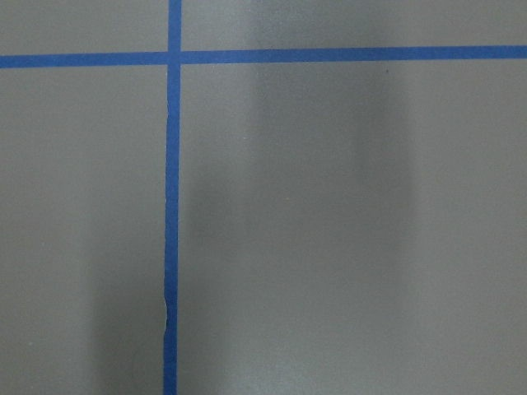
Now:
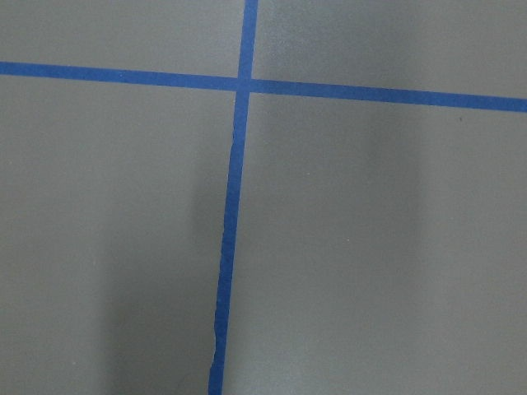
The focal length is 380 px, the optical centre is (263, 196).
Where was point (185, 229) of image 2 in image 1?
[128, 203]
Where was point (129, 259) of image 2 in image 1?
[76, 237]
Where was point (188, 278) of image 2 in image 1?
[136, 250]
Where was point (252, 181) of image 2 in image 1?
[190, 151]
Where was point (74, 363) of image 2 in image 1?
[31, 343]
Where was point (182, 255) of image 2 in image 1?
[127, 229]
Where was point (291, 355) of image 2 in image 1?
[241, 316]
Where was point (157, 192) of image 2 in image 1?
[98, 169]
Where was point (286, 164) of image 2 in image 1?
[222, 132]
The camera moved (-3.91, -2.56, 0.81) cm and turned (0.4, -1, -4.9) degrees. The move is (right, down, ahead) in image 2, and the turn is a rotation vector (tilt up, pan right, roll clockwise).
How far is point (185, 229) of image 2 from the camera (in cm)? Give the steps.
Same point in image 1: (128, 203)
Lens distortion: small
Without the rotation = (128, 203) rotated by (-0.4, 1, 4.9) degrees = (135, 194)
Disparity in x = 135 - 185 = -50 px
Pixels from centre = 135 - 263 = -128 px
Depth = (focal length * move right - pixels from centre * move ahead) / disparity = (380 * (-3.91) - (-128) * 0.81) / (-50) = (-1485.8 - (-103.68)) / (-50) = -1382.12 / (-50) = 27.6 cm
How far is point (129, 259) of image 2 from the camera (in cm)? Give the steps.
Same point in image 1: (76, 237)
Lens distortion: small
Without the rotation = (76, 237) rotated by (-0.4, 1, 4.9) degrees = (81, 224)
Disparity in x = 81 - 129 = -48 px
Pixels from centre = 81 - 263 = -182 px
Depth = (focal length * move right - pixels from centre * move ahead) / disparity = (380 * (-3.91) - (-182) * 0.81) / (-48) = (-1485.8 - (-147.42)) / (-48) = -1338.38 / (-48) = 27.9 cm
